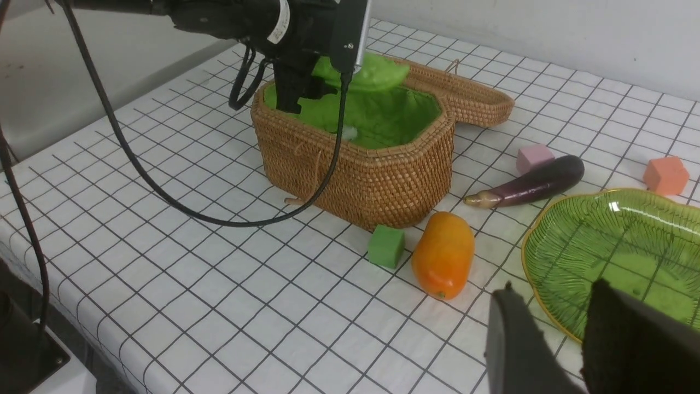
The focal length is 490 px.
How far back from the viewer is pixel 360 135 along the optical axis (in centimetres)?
76.0

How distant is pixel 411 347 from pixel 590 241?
0.871 feet

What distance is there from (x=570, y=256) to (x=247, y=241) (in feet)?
1.34

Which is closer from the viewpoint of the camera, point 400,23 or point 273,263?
point 273,263

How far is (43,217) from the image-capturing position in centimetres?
73.6

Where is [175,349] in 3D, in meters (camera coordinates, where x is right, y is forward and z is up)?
(-0.206, 0.555, -0.160)

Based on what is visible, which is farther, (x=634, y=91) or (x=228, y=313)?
(x=634, y=91)

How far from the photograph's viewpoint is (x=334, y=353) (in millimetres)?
536

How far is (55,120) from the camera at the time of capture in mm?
901

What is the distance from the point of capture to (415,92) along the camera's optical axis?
672 millimetres

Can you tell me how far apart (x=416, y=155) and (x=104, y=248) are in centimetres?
44.4

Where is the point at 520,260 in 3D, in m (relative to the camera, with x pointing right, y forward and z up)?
(0.194, 0.603, -0.067)

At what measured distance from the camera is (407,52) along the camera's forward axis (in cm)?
101.1

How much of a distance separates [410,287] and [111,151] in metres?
0.57

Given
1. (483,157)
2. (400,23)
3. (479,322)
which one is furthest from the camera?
(400,23)

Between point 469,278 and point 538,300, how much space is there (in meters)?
0.09

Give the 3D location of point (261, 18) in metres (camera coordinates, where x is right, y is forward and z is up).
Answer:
(-0.081, 0.408, 0.153)

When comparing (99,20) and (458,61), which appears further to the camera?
(99,20)

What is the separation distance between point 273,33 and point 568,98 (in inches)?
23.31

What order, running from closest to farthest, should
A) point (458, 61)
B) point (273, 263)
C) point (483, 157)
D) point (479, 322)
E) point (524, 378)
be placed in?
point (524, 378) → point (479, 322) → point (273, 263) → point (483, 157) → point (458, 61)

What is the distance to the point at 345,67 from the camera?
0.45 meters

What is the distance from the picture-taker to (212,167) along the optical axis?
79.0 cm

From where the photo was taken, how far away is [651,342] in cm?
9.5
